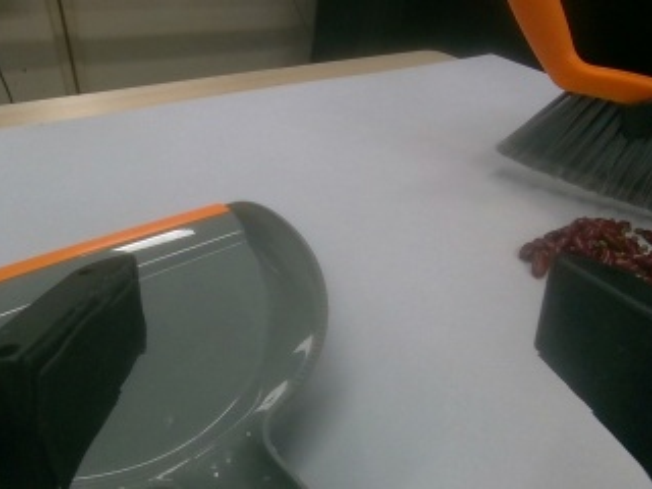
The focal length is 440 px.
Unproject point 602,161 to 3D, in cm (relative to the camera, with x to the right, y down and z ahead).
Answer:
(19.6, -5.9, 32.7)

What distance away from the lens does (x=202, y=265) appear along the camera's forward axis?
0.224 metres

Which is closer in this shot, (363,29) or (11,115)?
(11,115)

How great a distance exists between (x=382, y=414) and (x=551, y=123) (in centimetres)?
26.2

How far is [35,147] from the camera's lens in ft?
0.960

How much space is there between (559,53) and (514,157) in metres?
0.080

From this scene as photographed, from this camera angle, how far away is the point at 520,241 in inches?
11.26

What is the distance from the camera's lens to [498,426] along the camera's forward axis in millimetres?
180

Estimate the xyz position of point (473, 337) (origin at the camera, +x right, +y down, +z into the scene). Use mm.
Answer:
(70, 44, 216)

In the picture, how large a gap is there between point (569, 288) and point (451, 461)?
111 millimetres

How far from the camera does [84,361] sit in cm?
6.7

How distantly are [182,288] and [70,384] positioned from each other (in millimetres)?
149

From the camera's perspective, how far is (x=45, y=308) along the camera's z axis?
0.067 meters

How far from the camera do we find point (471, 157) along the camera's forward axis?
37.2cm

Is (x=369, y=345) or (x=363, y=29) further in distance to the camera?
(x=363, y=29)

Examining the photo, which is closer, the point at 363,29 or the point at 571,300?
the point at 571,300

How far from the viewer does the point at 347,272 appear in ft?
0.786

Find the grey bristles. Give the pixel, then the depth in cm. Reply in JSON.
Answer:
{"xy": [620, 155], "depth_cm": 32.5}
